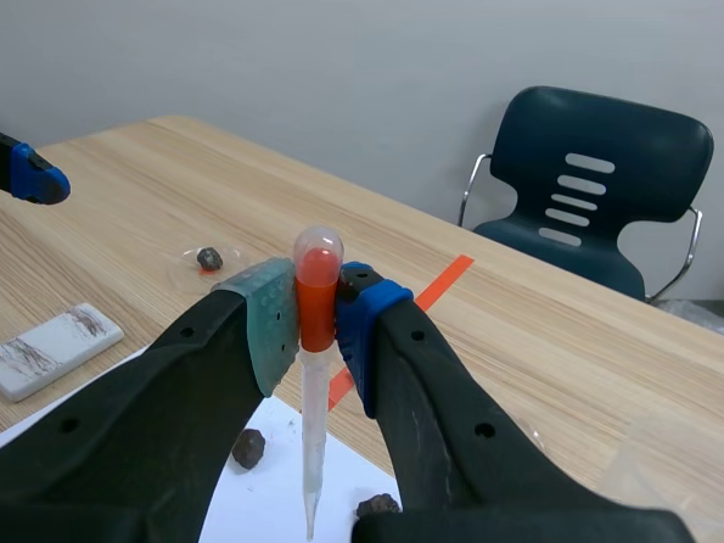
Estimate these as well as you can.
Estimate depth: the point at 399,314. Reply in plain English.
From the viewpoint of this photo, the point at 399,314 is 9.4 cm away.

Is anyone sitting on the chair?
No, it is unoccupied.

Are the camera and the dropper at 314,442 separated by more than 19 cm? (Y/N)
N.

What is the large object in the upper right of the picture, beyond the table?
It is a dark chair with slots in its backrest and metal armrests.

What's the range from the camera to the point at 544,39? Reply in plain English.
The image puts the point at 544,39 at a depth of 105.2 cm.

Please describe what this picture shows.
A gripper holds a dropper with an orange-red section over a wooden table bearing a sheet of white paper, several dark lumps and a white marbled block, with a dark chair standing behind the table.

